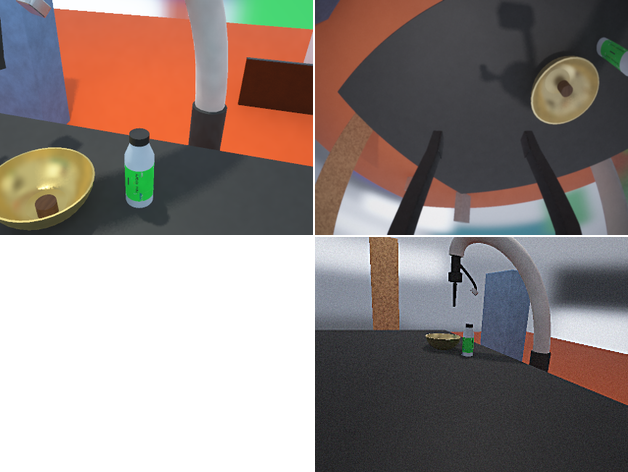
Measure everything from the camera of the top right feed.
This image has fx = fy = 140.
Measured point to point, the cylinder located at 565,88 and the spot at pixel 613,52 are 0.14 meters apart.
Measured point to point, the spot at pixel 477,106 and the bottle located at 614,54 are 0.33 meters apart.
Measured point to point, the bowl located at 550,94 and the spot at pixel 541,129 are 0.13 meters apart.
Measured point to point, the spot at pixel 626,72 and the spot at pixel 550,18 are 0.17 meters apart.
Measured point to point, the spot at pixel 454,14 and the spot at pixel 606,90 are 0.43 meters apart.
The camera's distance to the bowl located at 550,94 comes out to 0.30 meters.
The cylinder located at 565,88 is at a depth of 0.26 meters.
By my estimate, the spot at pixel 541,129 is 0.39 meters from the camera.
